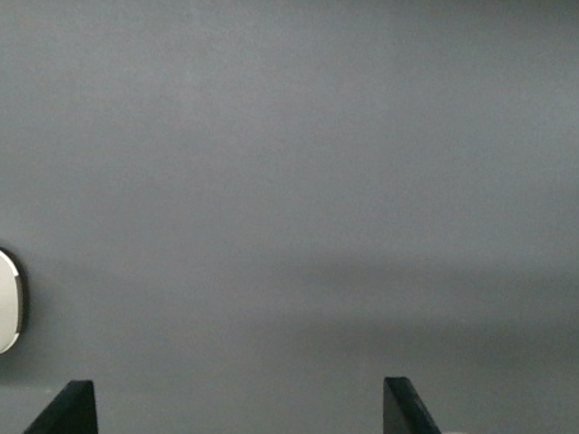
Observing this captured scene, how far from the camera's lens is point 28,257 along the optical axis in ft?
1.84

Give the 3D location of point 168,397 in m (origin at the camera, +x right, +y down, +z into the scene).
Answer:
(-0.147, 0.220, 0.590)

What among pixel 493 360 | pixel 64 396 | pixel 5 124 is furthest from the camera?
pixel 493 360

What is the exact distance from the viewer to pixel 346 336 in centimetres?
57.6

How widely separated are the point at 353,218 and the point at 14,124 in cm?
39.1

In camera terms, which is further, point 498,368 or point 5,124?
point 498,368

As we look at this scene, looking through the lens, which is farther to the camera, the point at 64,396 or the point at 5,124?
the point at 5,124

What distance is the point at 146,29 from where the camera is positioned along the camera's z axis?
0.52m

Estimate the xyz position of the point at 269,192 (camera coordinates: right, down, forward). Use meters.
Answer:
(-0.023, -0.027, 0.549)

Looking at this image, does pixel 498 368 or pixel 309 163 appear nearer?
pixel 309 163

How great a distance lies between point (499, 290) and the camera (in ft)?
1.86

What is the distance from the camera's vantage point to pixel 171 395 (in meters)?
0.59

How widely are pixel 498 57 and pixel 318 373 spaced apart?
402 millimetres

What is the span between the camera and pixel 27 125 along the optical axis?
53.8 centimetres

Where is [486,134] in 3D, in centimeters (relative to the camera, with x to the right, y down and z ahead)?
(21.2, -8.9, 53.8)

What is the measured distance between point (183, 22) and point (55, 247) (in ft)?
0.96

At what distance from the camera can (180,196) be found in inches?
21.66

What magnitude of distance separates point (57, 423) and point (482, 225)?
0.51m

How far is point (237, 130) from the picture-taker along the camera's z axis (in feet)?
1.77

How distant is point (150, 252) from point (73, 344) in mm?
152

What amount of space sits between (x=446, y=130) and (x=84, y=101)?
0.40 m

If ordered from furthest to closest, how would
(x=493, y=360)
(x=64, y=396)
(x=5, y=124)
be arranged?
1. (x=493, y=360)
2. (x=5, y=124)
3. (x=64, y=396)

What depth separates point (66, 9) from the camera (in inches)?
20.39
